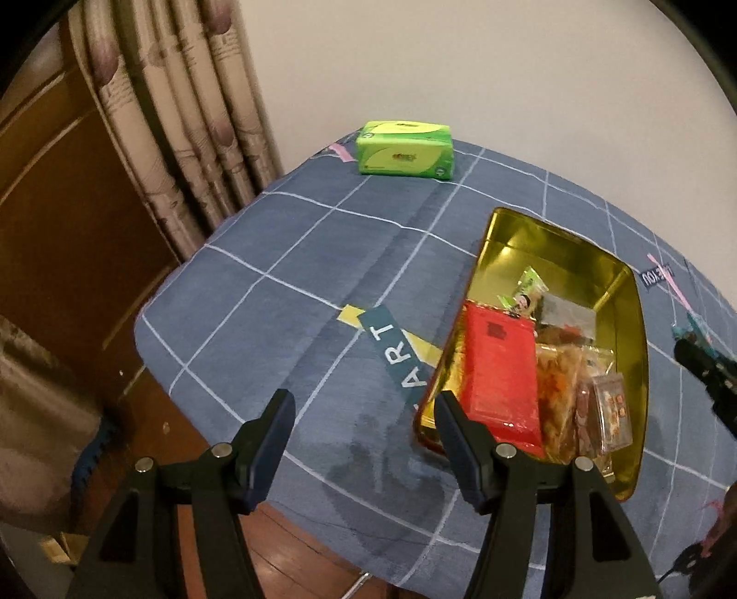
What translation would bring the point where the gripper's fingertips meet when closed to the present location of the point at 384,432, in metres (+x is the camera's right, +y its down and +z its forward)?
(0.015, 0.047, 0.057)

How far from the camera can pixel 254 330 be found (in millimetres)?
246

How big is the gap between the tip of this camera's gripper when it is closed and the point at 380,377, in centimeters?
8.3

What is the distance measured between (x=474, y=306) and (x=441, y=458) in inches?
4.42

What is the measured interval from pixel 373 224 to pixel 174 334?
0.253 metres

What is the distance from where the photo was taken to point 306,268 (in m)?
0.282

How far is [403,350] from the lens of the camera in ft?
0.731

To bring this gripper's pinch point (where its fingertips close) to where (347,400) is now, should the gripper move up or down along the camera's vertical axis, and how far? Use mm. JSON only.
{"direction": "down", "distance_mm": 26}

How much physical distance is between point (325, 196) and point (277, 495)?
34.8cm

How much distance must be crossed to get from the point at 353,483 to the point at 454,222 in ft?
0.933

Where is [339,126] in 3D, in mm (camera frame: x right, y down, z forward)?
(-59, -459, 566)

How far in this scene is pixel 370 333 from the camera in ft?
0.763

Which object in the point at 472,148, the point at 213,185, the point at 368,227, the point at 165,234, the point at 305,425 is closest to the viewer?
the point at 305,425

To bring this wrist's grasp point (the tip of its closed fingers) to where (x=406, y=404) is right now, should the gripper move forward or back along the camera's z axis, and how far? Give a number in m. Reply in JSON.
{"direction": "forward", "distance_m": 0.068}

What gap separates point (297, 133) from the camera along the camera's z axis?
64.3 cm

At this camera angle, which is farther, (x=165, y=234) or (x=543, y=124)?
(x=165, y=234)

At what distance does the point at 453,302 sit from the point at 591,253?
6.70 inches

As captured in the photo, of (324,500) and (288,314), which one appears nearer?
(324,500)

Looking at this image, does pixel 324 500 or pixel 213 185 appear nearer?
pixel 324 500

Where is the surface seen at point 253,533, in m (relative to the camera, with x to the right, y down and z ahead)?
(-0.295, 0.578, 0.551)

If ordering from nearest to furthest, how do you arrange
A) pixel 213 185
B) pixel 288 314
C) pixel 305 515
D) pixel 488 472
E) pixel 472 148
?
pixel 488 472
pixel 305 515
pixel 288 314
pixel 472 148
pixel 213 185

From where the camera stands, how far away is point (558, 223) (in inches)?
11.93

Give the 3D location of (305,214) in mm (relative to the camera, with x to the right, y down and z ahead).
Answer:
(-73, -129, 335)

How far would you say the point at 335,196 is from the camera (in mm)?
354

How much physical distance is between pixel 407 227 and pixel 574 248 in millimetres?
190

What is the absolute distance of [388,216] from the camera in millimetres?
319

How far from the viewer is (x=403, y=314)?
0.241m
